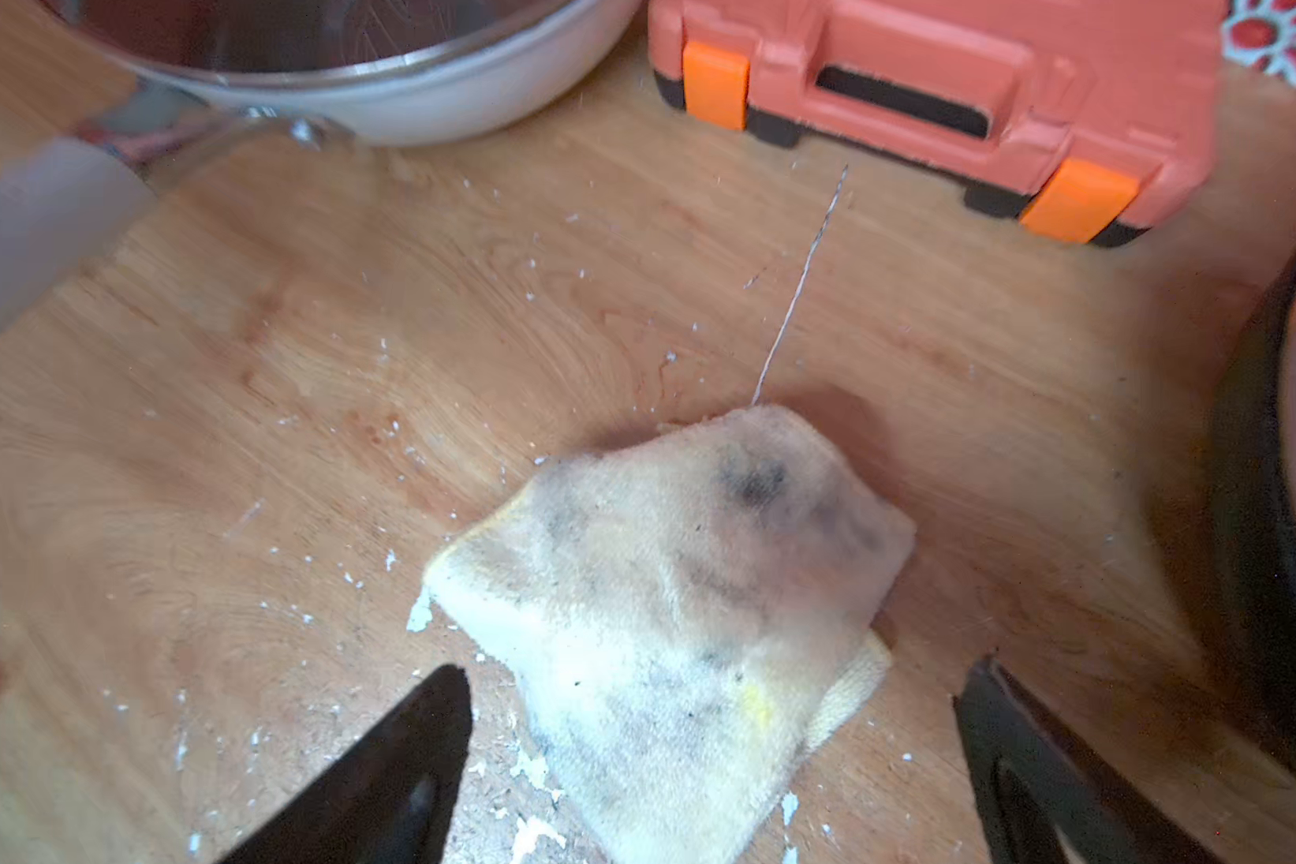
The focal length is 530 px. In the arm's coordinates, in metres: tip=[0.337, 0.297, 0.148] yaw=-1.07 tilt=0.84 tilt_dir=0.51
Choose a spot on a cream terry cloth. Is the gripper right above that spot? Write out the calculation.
Cream terry cloth: at (674, 584)
Going straight down, the gripper lands at: (721, 651)
Gap right in the picture ≈ -0.017 m
Gap up in the picture ≈ 0.021 m
Picture right, in the arm's axes = (cos(yaw), sin(yaw)) = (cos(-1.07), sin(-1.07)) = (0.480, -0.877)
Picture up, in the arm's axes = (-sin(yaw), cos(yaw)) = (0.877, 0.480)
Move = gap right × picture right + gap up × picture up = -0.017 × (0.480, -0.877) + 0.021 × (0.877, 0.480) = (0.010, 0.025) m
Target = tip + move = (0.337, 0.297) + (0.010, 0.025) = (0.347, 0.322) m
Distance to move = √(0.010² + 0.025²) = 0.027 m
Lined up (within 0.02 m)? 0.027 ≥ 0.02, so no
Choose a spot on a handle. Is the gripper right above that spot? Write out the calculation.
Handle: at (100, 202)
Going straight down, the gripper lands at: (721, 651)
Gap right in the picture ≈ -0.218 m
Gap up in the picture ≈ 0.133 m
Picture right, in the arm's axes = (cos(yaw), sin(yaw)) = (cos(-1.07), sin(-1.07)) = (0.480, -0.877)
Picture up, in the arm's axes = (-sin(yaw), cos(yaw)) = (0.877, 0.480)
Move = gap right × picture right + gap up × picture up = -0.218 × (0.480, -0.877) + 0.133 × (0.877, 0.480) = (0.012, 0.255) m
Target = tip + move = (0.337, 0.297) + (0.012, 0.255) = (0.349, 0.552) m
Distance to move = √(0.012² + 0.255²) = 0.255 m
Lined up (within 0.02 m)? 0.255 ≥ 0.02, so no
